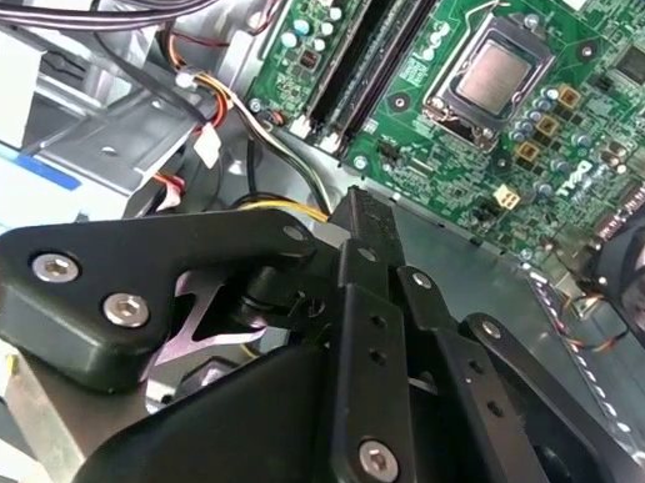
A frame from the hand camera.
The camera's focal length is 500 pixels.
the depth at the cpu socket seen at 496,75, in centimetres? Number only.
27.8

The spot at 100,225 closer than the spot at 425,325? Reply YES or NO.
YES

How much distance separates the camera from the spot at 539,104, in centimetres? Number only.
28.3

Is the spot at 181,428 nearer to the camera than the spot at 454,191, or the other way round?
spot at 181,428

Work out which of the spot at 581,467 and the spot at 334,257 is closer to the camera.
spot at 581,467

